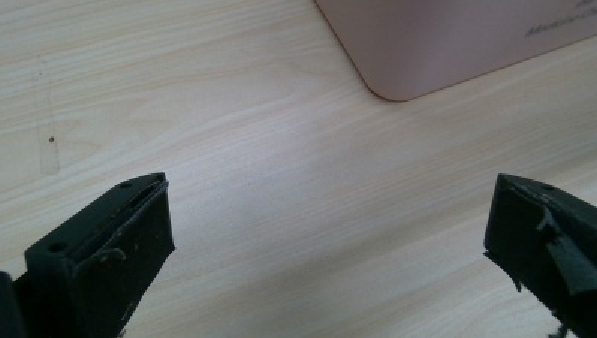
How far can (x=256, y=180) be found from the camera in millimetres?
175

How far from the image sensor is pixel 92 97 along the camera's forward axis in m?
0.20

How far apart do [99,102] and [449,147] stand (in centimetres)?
20.8

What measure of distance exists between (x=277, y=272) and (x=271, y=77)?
0.12 m

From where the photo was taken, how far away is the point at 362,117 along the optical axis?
0.626ft

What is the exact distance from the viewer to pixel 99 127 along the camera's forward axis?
188 mm

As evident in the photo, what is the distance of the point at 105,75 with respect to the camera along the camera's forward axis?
20.3 centimetres

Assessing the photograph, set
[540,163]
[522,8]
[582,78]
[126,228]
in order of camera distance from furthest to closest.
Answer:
[582,78] → [540,163] → [522,8] → [126,228]

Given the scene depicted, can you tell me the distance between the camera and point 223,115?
19.1 centimetres

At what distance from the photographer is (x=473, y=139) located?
18.5 centimetres

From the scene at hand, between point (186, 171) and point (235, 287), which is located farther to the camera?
point (186, 171)

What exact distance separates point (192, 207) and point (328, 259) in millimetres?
75

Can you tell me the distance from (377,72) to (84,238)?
0.16m

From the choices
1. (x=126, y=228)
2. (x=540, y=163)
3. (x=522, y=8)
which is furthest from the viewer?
(x=540, y=163)

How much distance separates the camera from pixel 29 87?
7.85 inches

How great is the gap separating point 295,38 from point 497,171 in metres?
0.15

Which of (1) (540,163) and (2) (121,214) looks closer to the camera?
(2) (121,214)

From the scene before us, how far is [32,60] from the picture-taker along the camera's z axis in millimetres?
208

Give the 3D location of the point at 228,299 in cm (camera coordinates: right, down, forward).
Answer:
(-3.3, 6.1, 15.1)

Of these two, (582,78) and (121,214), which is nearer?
(121,214)

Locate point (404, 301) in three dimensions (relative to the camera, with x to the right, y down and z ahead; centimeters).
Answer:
(4.9, 6.1, 15.0)

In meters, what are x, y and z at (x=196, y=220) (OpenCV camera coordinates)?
(-0.052, 0.026, 0.166)

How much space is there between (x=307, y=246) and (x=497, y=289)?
9.1 cm
